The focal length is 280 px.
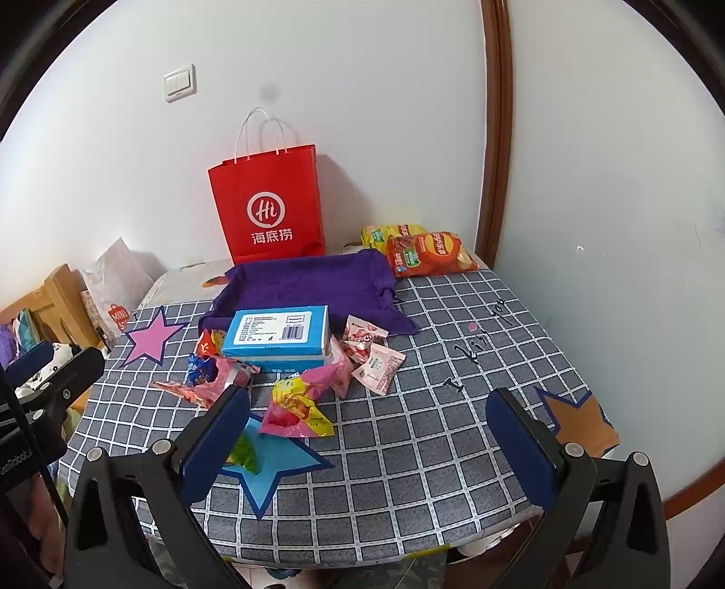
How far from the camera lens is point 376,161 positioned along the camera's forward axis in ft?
2.049

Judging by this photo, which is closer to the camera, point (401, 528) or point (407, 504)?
point (401, 528)

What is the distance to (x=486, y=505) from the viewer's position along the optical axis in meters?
0.229

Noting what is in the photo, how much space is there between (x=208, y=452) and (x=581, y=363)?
65.9cm

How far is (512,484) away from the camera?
242 mm

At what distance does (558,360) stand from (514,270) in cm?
38.4

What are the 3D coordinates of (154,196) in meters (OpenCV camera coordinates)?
(-0.582, -0.304, 0.549)

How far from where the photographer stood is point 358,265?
1.960 ft

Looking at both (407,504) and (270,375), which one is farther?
(270,375)

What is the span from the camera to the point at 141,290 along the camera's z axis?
60.4cm

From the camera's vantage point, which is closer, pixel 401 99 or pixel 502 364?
pixel 502 364

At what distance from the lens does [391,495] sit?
25.3 cm

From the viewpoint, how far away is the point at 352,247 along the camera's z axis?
2.361ft

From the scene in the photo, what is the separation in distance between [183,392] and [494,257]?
2.789 ft

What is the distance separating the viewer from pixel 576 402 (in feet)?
1.025

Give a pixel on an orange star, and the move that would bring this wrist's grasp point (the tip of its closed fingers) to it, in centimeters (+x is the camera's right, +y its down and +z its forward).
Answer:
[579, 421], offset (29.8, 12.4, 15.7)

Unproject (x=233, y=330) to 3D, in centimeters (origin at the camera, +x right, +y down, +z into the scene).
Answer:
(-20.5, 3.3, 39.0)

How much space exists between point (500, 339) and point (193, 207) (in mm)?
774

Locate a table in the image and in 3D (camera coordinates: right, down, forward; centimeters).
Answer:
(431, 435), at (7.6, 15.3, 30.7)

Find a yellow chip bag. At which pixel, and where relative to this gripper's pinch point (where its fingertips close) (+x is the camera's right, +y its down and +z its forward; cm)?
(378, 236), offset (2.4, -20.7, 51.5)

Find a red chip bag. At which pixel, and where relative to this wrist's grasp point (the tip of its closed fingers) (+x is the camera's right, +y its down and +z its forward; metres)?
(428, 253), offset (0.129, -0.154, 0.450)
